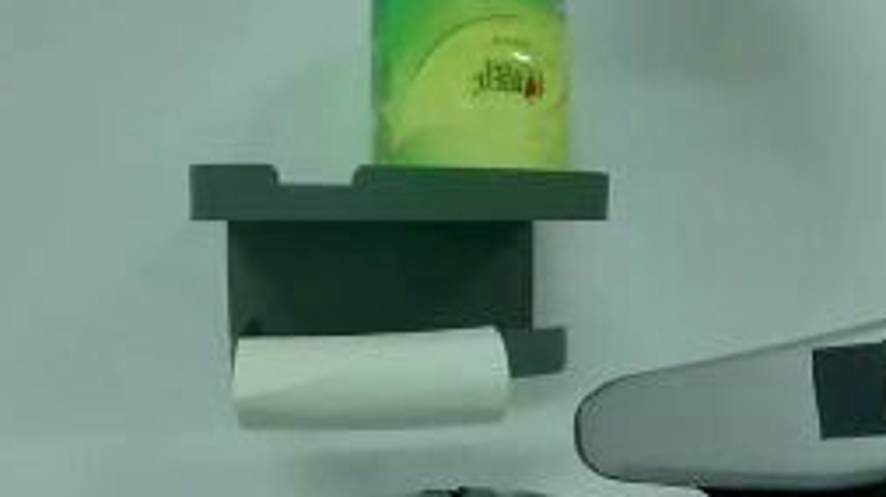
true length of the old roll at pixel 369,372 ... 4.0 inches
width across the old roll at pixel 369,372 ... 1.4 inches
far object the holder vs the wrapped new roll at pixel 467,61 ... The holder
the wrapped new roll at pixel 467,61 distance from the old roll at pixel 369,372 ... 4.9 inches
